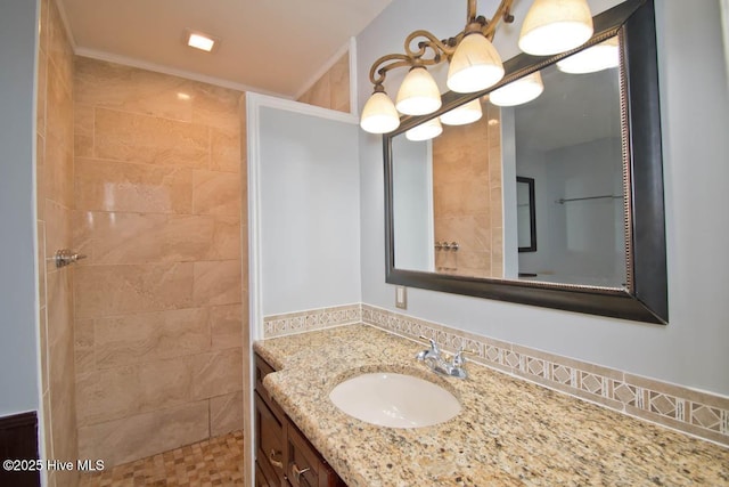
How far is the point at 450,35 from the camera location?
4.03 feet

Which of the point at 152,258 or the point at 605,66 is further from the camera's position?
the point at 152,258

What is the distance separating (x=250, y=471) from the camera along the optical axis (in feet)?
4.92

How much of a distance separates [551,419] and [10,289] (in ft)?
5.31

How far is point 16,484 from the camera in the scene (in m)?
1.07

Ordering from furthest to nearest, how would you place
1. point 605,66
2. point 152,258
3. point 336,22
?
point 152,258, point 336,22, point 605,66

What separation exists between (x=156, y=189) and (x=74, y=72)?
29.5 inches

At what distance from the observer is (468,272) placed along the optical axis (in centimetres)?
120

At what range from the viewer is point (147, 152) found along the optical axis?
2.07 meters

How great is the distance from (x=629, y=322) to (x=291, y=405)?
0.88m

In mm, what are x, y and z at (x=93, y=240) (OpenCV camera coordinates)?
(-1584, -20, 1927)

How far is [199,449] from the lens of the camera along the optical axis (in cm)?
212

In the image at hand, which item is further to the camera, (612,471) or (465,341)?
(465,341)

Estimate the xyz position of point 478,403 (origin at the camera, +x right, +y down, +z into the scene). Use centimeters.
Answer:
(31, 43, 88)

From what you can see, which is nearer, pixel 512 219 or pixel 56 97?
pixel 512 219

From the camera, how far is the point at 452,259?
1.28 m

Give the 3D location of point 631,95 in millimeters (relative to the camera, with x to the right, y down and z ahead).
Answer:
(633, -351, 779)

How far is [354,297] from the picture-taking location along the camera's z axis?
176 cm

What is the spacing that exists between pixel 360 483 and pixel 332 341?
84cm

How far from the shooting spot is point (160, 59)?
2.01 metres

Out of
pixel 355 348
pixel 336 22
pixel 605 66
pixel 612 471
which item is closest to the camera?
pixel 612 471

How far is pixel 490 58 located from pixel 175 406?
99.6 inches

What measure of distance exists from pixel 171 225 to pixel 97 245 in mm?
398
